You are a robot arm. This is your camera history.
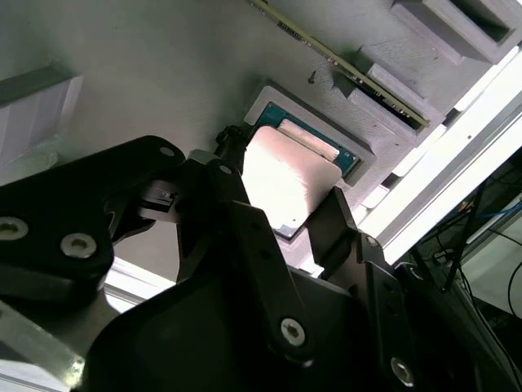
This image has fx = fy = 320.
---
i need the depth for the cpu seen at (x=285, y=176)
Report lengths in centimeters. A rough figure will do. 14
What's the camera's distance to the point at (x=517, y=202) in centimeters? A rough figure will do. 86
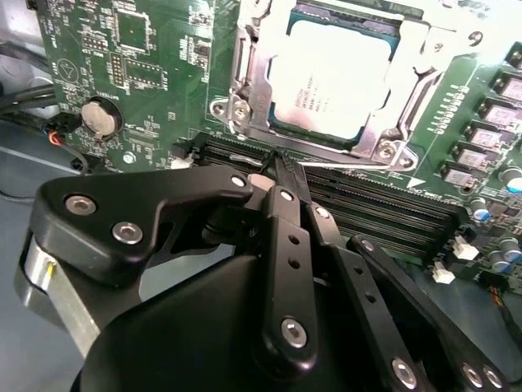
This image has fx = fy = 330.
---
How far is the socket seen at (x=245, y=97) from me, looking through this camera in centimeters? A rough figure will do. 15
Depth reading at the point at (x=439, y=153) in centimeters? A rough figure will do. 15
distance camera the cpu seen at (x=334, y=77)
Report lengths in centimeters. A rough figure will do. 13
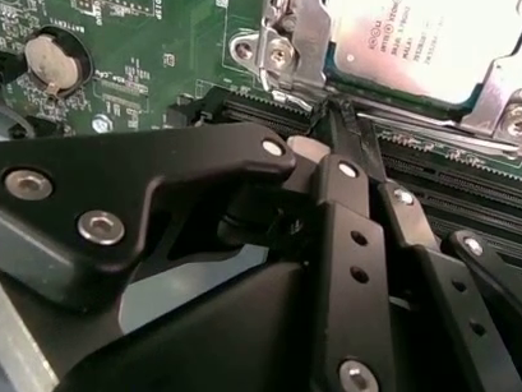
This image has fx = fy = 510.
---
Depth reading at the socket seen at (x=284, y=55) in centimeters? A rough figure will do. 14
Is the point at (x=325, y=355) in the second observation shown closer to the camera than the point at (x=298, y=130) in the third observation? Yes.
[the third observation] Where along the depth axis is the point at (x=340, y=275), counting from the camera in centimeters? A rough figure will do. 8
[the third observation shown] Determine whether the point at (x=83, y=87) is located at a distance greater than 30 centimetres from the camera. No.
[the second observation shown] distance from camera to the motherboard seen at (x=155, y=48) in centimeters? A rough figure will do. 15
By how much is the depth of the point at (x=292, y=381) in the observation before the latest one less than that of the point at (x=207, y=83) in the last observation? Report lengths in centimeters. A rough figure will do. 11
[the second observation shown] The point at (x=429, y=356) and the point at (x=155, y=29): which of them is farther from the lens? point at (x=155, y=29)
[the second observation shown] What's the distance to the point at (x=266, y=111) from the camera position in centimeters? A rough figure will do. 15
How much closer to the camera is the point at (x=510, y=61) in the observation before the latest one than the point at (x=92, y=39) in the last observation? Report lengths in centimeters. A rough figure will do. 5
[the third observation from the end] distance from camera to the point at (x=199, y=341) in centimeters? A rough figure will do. 6
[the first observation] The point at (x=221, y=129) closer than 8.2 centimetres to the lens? No.
